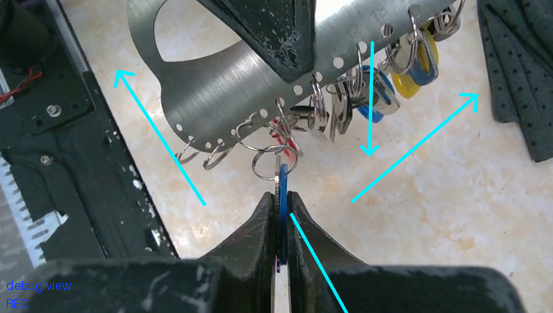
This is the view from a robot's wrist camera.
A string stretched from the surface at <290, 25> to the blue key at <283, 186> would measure 6.0cm.
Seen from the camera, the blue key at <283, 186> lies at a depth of 12.8cm.
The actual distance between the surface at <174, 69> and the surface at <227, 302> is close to 13.1cm.
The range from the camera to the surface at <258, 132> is 36.2cm.
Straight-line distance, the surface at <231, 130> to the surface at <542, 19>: 38.8cm.
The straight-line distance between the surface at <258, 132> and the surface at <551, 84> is 33.9cm.
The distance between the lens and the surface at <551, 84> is 34.8cm.
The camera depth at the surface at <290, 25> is 11.0cm.
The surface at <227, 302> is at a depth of 3.7cm.
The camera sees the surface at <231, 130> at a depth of 15.1cm.
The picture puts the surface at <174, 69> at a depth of 14.8cm.
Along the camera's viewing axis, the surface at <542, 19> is 33.4cm out.
